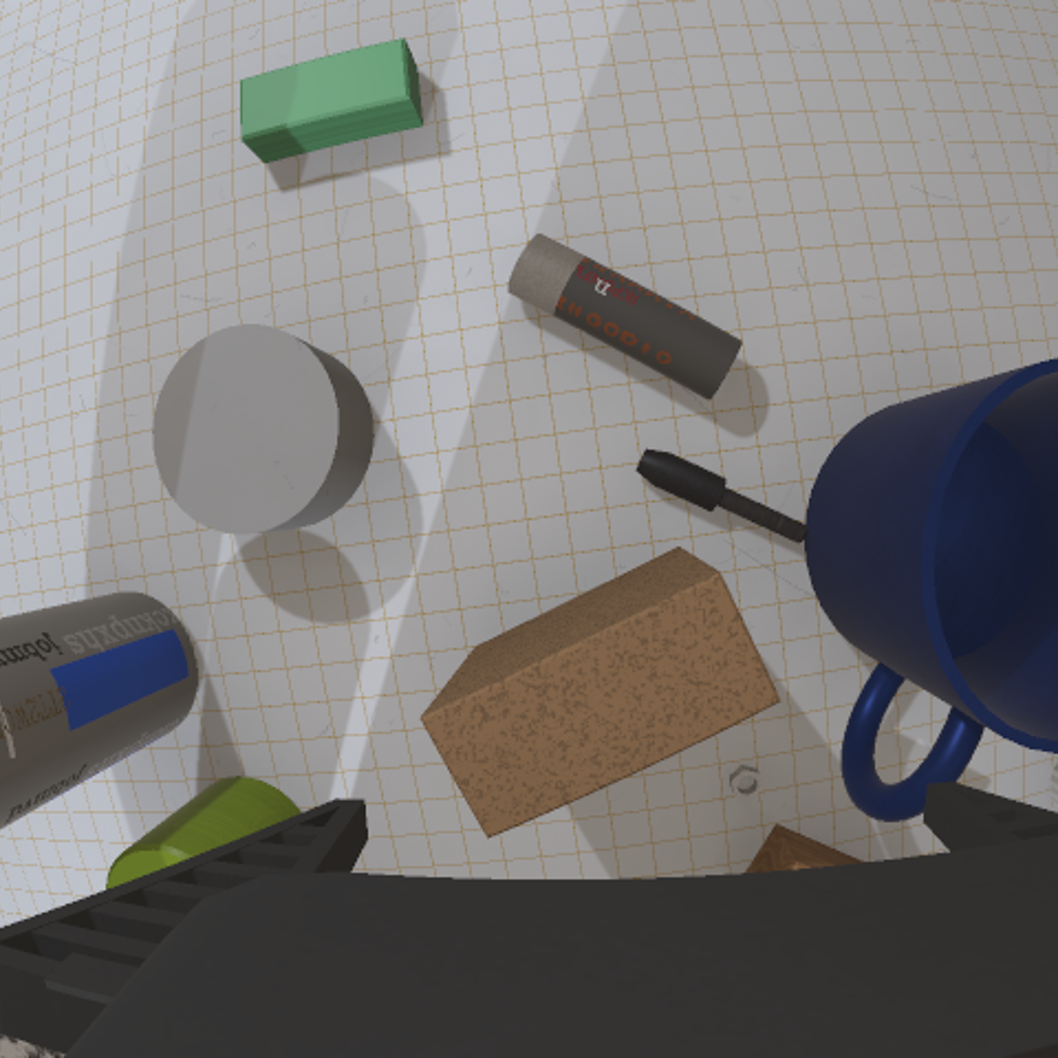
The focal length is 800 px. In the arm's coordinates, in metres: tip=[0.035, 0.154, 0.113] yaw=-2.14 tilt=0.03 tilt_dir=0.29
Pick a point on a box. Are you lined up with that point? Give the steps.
Box: at (598, 691)
Where the gripper would land: (637, 724)
Error right in the image ≈ -0.008 m
Error up in the image ≈ 0.007 m
Image right, in the arm's axes = (cos(yaw), sin(yaw)) = (cos(-2.14), sin(-2.14)) = (-0.539, -0.842)
Image up, in the arm's axes = (-sin(yaw), cos(yaw)) = (0.842, -0.539)
Move = error right × image right + error up × image up = -0.008 × (-0.539, -0.842) + 0.007 × (0.842, -0.539) = (0.010, 0.003) m
Target = tip + move = (0.035, 0.154) + (0.010, 0.003) = (0.045, 0.157) m
Distance to move = √(0.010² + 0.003²) = 0.010 m
Lined up (within 0.02 m)? 0.010 < 0.02, so yes
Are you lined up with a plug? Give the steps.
Plug: at (713, 492)
Where the gripper would land: (637, 724)
Error right in the image ≈ 0.027 m
Error up in the image ≈ 0.049 m
Image right, in the arm's axes = (cos(yaw), sin(yaw)) = (cos(-2.14), sin(-2.14)) = (-0.539, -0.842)
Image up, in the arm's axes = (-sin(yaw), cos(yaw)) = (0.842, -0.539)
Move = error right × image right + error up × image up = 0.027 × (-0.539, -0.842) + 0.049 × (0.842, -0.539) = (0.027, -0.049) m
Target = tip + move = (0.035, 0.154) + (0.027, -0.049) = (0.062, 0.105) m
Distance to move = √(0.027² + (-0.049)²) = 0.056 m
Lined up (within 0.02 m)? 0.056 ≥ 0.02, so no
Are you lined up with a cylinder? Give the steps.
Cylinder: at (261, 433)
Where the gripper would land: (637, 724)
Error right in the image ≈ -0.103 m
Error up in the image ≈ 0.066 m
Image right, in the arm's axes = (cos(yaw), sin(yaw)) = (cos(-2.14), sin(-2.14)) = (-0.539, -0.842)
Image up, in the arm's axes = (-sin(yaw), cos(yaw)) = (0.842, -0.539)
Move = error right × image right + error up × image up = -0.103 × (-0.539, -0.842) + 0.066 × (0.842, -0.539) = (0.111, 0.051) m
Target = tip + move = (0.035, 0.154) + (0.111, 0.051) = (0.146, 0.205) m
Distance to move = √(0.111² + 0.051²) = 0.122 m
Lined up (within 0.02 m)? 0.122 ≥ 0.02, so no
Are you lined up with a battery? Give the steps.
Battery: at (624, 316)
Where the gripper would land: (637, 724)
Error right in the image ≈ 0.000 m
Error up in the image ≈ 0.100 m
Image right, in the arm's axes = (cos(yaw), sin(yaw)) = (cos(-2.14), sin(-2.14)) = (-0.539, -0.842)
Image up, in the arm's axes = (-sin(yaw), cos(yaw)) = (0.842, -0.539)
Move = error right × image right + error up × image up = 0.000 × (-0.539, -0.842) + 0.100 × (0.842, -0.539) = (0.084, -0.054) m
Target = tip + move = (0.035, 0.154) + (0.084, -0.054) = (0.119, 0.100) m
Distance to move = √(0.084² + (-0.054)²) = 0.100 m
Lined up (within 0.02 m)? 0.100 ≥ 0.02, so no
